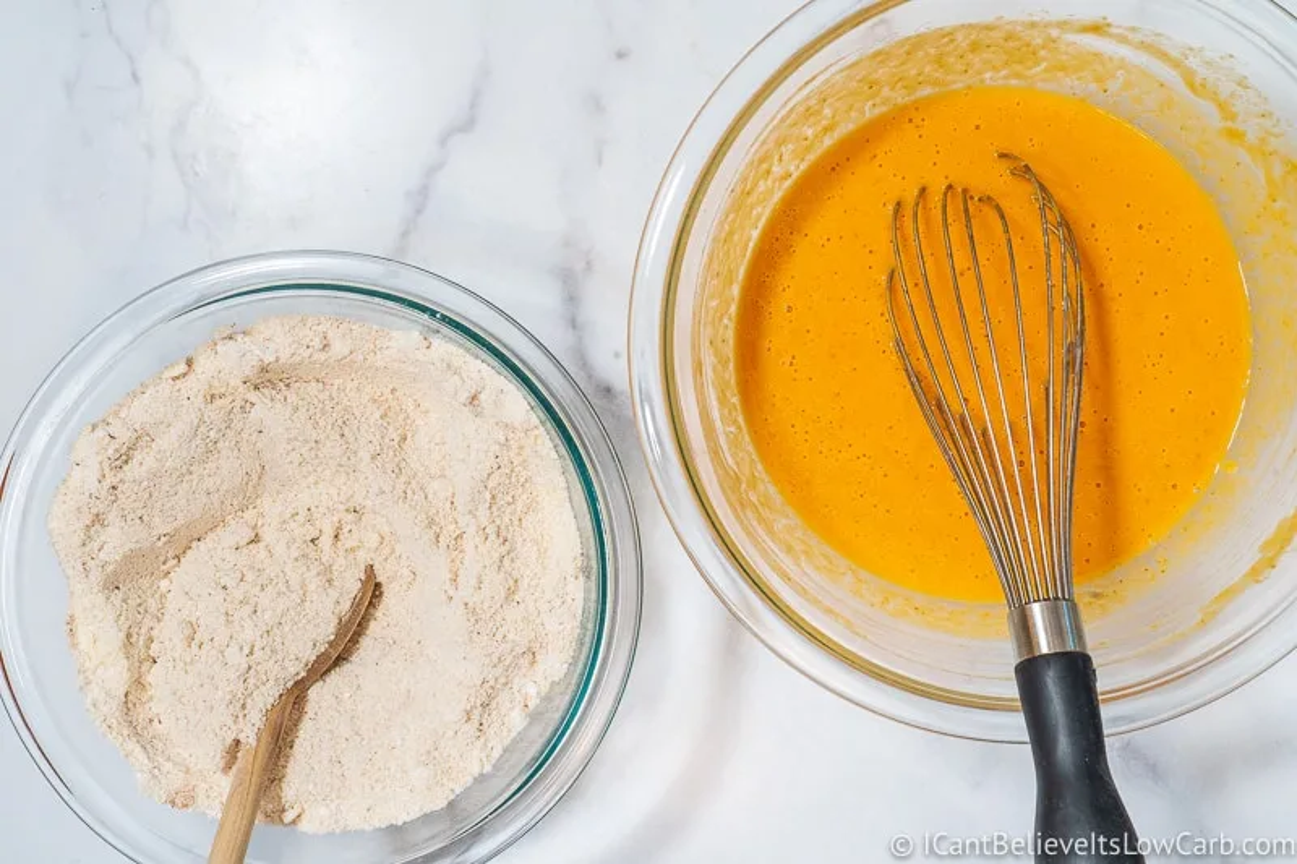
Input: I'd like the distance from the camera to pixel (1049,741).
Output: 49.8 centimetres
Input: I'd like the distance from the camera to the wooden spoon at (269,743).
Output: 57.2 centimetres
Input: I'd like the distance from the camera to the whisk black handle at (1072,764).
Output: 49.1 centimetres
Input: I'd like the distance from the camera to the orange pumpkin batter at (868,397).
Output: 59.0 centimetres
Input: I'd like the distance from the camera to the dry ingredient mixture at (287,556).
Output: 57.8 centimetres
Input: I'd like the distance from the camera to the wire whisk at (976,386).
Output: 58.1 centimetres
